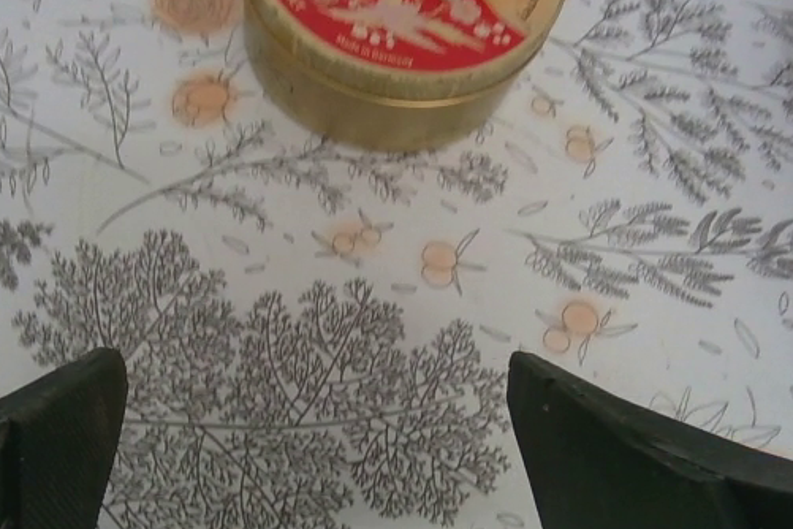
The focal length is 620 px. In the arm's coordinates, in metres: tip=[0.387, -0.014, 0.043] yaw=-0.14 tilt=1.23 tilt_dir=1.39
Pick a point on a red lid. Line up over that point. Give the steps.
Red lid: pixel (398, 2)
Spot straight below the gripper: (302, 388)
Error right in the image ≈ 0.023 m
Error up in the image ≈ 0.103 m
Image right, in the arm's axes = (cos(yaw), sin(yaw)) = (cos(-0.14), sin(-0.14)) = (0.990, -0.140)
Image up, in the arm's axes = (-sin(yaw), cos(yaw)) = (0.140, 0.990)
Move = error right · image right + error up · image up = 0.023 · (0.990, -0.140) + 0.103 · (0.140, 0.990) = (0.037, 0.099) m
Target = tip + move = (0.387, -0.014) + (0.037, 0.099) = (0.424, 0.085) m
Distance to move = √(0.037² + 0.099²) = 0.106 m
Lined up already (within 0.02 m)? 0.106 ≥ 0.02, so no
